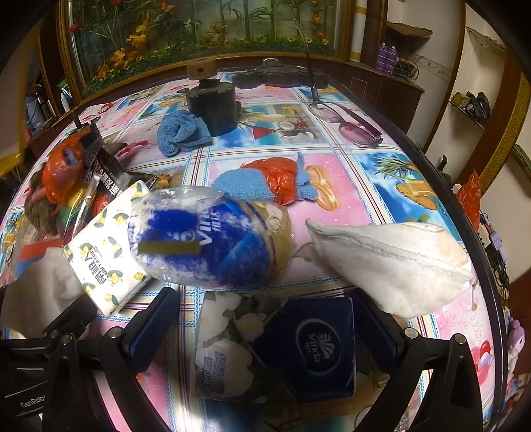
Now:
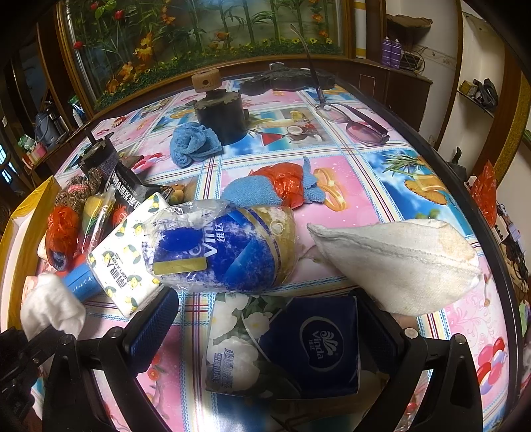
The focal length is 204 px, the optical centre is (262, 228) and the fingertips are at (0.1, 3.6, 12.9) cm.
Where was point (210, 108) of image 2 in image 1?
[203, 97]
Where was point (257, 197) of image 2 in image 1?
[250, 190]
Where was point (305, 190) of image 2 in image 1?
[298, 187]
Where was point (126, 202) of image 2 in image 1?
[108, 190]
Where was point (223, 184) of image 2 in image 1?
[211, 176]
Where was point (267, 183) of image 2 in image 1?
[260, 177]
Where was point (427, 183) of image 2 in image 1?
[418, 188]
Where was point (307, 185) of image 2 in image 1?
[301, 182]
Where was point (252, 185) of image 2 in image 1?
[245, 178]
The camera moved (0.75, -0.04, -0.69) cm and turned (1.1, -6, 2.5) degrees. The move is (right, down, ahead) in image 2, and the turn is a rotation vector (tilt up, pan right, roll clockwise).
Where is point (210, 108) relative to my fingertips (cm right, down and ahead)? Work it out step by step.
Same point in image 1: (203, 97)
Lens distortion: too large to triangulate
Depth by eye ~ 19.2 cm
Right of the camera ~ -5.7 cm
Down from the camera ~ -13.3 cm
Offset = (right, down, depth) - fingertips = (-5.7, -13.3, 19.2) - (0.1, 3.6, 12.9) = (-5.8, -16.9, 6.3) cm
Would the fingertips close on that exact spot? no
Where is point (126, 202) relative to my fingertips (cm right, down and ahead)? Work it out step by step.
Same point in image 1: (108, 190)
Lens distortion: too large to triangulate
Depth by eye ~ 14.3 cm
Right of the camera ~ -11.5 cm
Down from the camera ~ -2.2 cm
Offset = (right, down, depth) - fingertips = (-11.5, -2.2, 14.3) - (0.1, 3.6, 12.9) = (-11.6, -5.8, 1.4) cm
Would the fingertips close on that exact spot? no
